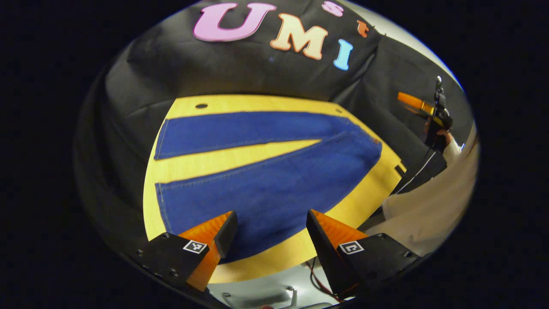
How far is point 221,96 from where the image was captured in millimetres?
559

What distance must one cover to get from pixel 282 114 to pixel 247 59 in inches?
13.36

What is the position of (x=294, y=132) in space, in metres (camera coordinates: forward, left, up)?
(0.449, -0.067, 0.094)

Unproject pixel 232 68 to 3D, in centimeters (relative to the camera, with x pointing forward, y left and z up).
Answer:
(46.2, 18.5, 44.4)

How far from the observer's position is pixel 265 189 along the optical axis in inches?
10.17

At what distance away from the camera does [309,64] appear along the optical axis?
57.2cm

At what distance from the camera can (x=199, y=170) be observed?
0.826 ft

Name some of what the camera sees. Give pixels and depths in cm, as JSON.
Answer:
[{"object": "table", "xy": [188, 165], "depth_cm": 25.3}, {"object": "jeans", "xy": [274, 180], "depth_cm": 27.9}]

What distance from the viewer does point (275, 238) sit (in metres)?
0.187

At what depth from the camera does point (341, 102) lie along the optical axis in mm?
891

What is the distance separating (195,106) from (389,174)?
2.692 ft

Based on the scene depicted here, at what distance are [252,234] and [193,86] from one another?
0.646m

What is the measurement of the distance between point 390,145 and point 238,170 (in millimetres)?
897

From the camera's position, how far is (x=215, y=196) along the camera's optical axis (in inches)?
8.61

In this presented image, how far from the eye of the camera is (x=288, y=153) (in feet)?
1.171

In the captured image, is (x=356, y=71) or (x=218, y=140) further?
(x=356, y=71)

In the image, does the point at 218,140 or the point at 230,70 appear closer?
the point at 218,140

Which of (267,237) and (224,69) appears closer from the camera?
(267,237)
